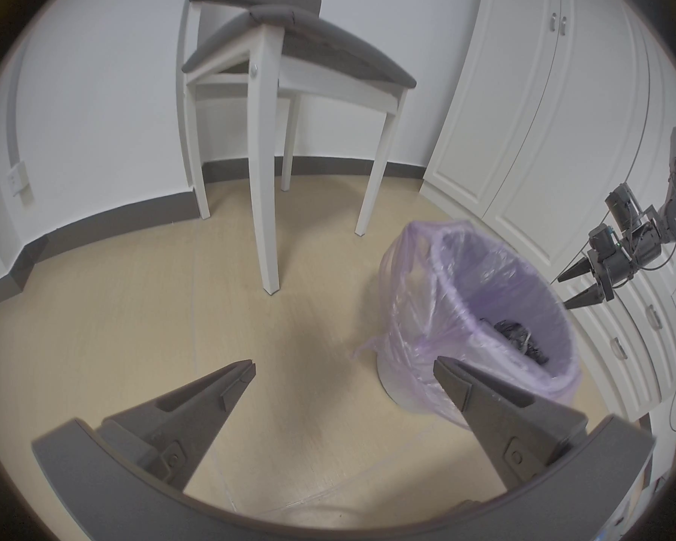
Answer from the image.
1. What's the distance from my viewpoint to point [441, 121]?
92.9 cm
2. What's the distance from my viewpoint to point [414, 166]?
111.4 cm
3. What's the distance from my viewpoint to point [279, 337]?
33.4 cm
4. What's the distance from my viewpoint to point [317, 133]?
75.3 cm
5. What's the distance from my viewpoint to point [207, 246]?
44.9 cm
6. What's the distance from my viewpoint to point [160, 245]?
41.5 cm
